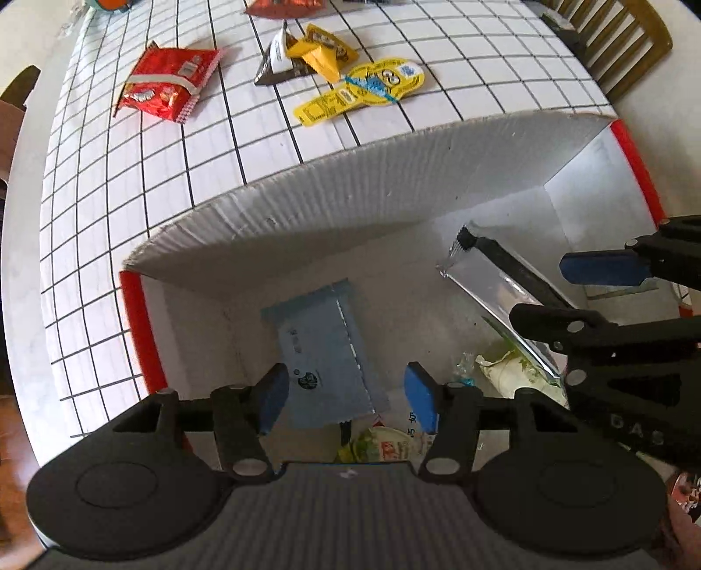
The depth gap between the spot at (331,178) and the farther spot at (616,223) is 2 centimeters.
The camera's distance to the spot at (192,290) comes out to 18 centimeters.
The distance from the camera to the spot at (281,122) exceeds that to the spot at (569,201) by 5 centimeters.
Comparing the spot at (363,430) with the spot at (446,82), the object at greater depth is the spot at (446,82).
